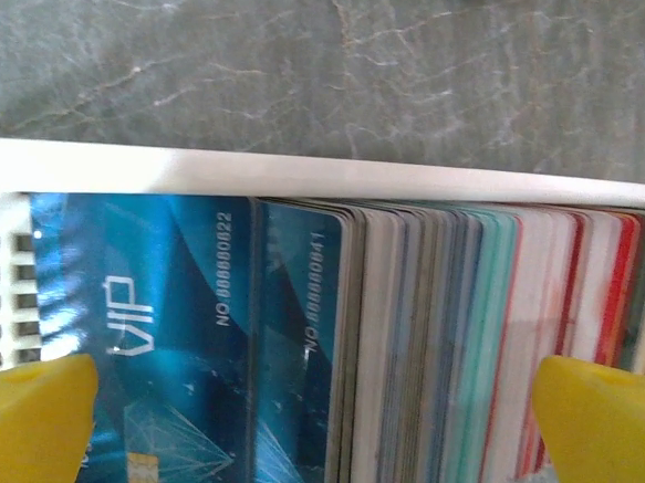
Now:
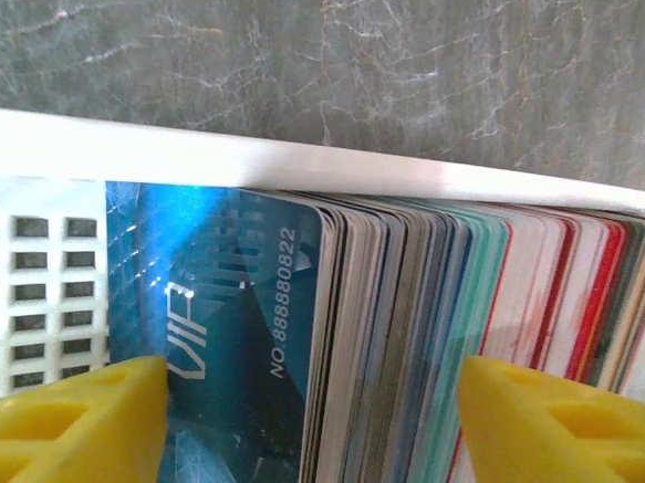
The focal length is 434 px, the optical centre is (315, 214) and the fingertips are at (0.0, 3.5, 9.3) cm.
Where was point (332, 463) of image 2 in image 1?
[369, 428]
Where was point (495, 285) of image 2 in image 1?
[510, 274]
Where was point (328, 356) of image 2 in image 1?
[357, 334]
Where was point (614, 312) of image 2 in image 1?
[639, 301]
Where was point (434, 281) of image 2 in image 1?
[452, 269]
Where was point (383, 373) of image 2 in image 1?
[411, 350]
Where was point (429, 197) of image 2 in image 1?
[445, 198]
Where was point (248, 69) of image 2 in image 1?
[283, 101]
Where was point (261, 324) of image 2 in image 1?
[297, 307]
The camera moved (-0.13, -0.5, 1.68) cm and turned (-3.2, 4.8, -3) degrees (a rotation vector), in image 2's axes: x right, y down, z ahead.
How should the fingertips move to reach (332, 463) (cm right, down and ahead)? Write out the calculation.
Same point in image 1: (369, 428)
Lens distortion: small
With the camera's turn undone = (369, 428) rotated by (3.2, -4.8, 3) degrees = (321, 399)
Shift in y = 399 − 463 = -64 px
Pixels from centre = 399 − 214 = 185 px
Depth = (focal length × move down − pixels from centre × move ahead) ÷ shift = (434 × (-0.5) − 185 × 1.68) ÷ (-64) = (-217 − 310.8) ÷ (-64) = -527.8 ÷ (-64) = 8.2 cm
Right of the camera = (x − centre x) × depth ÷ focal length = (332 − 315) × 8.2 ÷ 434 = 0.3 cm
Down from the camera = (y − centre y) × depth ÷ focal length = (463 − 214) × 8.2 ÷ 434 = 4.7 cm
From the fingertips = (right, down, depth) − fingertips = (0.3, 4.7, 8.2) − (0.0, 3.5, 9.3) = (0.3, 1.2, -1.1) cm
Between the fingers? yes
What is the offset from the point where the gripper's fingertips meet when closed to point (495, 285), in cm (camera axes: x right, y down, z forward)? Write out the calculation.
Same point in image 1: (510, 274)
Lens distortion: small
With the camera's turn undone = (510, 274) rotated by (3.2, -4.8, 3) degrees = (464, 257)
Shift in x = 464 − 495 = -31 px
Pixels from centre = 464 − 315 = 149 px
Depth = (focal length × move right − pixels from centre × move ahead) ÷ shift = (434 × (-0.13) − 149 × 1.68) ÷ (-31) = (-56.42 − 250.32) ÷ (-31) = -306.74 ÷ (-31) = 9.9 cm
Right of the camera = (x − centre x) × depth ÷ focal length = (495 − 315) × 9.9 ÷ 434 = 4.1 cm
Down from the camera = (y − centre y) × depth ÷ focal length = (285 − 214) × 9.9 ÷ 434 = 1.6 cm
From the fingertips = (right, down, depth) − fingertips = (4.1, 1.6, 9.9) − (0.0, 3.5, 9.3) = (4.1, -1.9, 0.6) cm
Between the fingers? maybe
